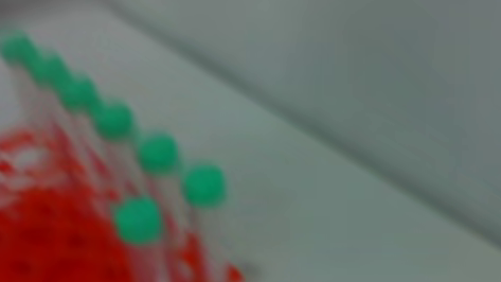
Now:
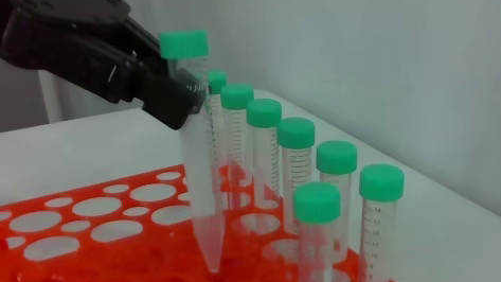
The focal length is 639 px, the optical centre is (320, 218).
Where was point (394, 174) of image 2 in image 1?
[213, 177]
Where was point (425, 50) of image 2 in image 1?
out of view
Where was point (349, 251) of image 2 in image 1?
[187, 235]
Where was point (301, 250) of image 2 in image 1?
[131, 264]
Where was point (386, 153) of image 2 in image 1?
[233, 92]
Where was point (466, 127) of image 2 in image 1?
[306, 69]
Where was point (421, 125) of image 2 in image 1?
[263, 65]
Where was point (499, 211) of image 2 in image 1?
[344, 150]
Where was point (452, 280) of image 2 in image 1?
[301, 233]
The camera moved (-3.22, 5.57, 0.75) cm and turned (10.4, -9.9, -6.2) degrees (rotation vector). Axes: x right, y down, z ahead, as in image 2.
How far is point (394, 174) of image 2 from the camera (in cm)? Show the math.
In image 1: (213, 177)
Lens distortion: small
With the camera's turn undone = (213, 177) rotated by (-10.4, 9.9, 6.2) degrees = (323, 288)
Shift in y = 288 - 174 = 114 px
Pixels from centre = 288 - 218 = 70 px
Depth = (focal length · move down - pixels from centre · move ahead) / shift = (639 · 5.57 - 70 · 0.75) / 114 = (3559.23 - 52.5) / 114 = 3506.73 / 114 = 30.8 cm
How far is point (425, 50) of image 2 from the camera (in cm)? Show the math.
In image 1: out of view, so can't triangulate
Depth ≈ 56.4 cm
